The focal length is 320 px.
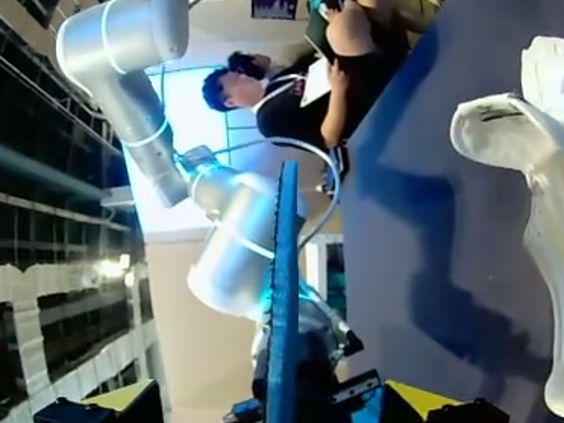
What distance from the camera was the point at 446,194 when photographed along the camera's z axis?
0.442 m

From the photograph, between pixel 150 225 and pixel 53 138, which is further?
pixel 53 138

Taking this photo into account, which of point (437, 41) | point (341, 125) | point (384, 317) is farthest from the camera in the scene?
point (341, 125)

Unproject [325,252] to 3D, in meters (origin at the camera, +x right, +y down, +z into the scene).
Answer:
(0.245, 0.229, 1.799)

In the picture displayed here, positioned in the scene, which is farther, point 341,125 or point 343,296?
point 343,296

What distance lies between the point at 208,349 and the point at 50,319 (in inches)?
154.57

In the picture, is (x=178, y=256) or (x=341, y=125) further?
(x=178, y=256)

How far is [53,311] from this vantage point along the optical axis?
14.207 ft

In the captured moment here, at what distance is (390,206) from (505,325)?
0.389 m

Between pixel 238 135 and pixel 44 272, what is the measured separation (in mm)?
4482

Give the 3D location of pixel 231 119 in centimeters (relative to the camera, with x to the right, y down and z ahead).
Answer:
(-34.5, -65.3, 216.2)

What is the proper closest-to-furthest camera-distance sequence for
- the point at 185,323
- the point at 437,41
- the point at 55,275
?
the point at 437,41 < the point at 185,323 < the point at 55,275

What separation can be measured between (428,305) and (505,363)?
0.210 metres

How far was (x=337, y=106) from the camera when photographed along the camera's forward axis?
122.6 centimetres

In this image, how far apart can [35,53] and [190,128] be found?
514.9 centimetres

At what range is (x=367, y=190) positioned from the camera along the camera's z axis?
800 millimetres

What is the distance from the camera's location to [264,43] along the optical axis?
236.0cm

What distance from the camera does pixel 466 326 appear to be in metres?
0.372

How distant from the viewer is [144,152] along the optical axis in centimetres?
47.1

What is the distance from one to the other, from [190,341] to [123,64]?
2.375 meters

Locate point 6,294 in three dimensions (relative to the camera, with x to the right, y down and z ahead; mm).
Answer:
(-4103, 1029, 3348)

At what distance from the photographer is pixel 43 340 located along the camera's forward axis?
3878 mm

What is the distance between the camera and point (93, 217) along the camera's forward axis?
5.881m
